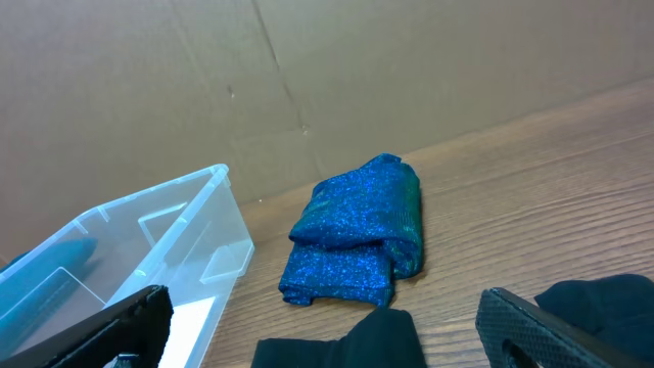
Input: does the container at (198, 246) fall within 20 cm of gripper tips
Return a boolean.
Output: False
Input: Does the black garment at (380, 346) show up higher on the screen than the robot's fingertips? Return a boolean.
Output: False.
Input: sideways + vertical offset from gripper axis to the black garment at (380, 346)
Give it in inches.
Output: Right 1.8 in, then down 6.5 in.
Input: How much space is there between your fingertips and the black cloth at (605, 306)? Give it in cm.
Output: 26.1 cm.
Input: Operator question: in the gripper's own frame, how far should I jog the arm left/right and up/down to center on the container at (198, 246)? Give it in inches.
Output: Left 5.7 in, then down 6.0 in.
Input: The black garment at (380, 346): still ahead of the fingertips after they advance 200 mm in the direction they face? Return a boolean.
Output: False
